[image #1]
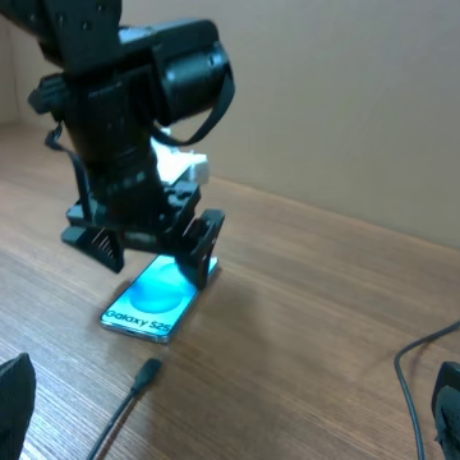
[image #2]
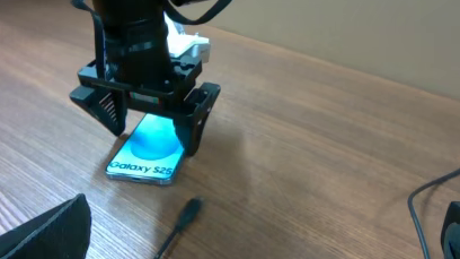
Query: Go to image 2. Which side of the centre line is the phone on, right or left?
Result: left
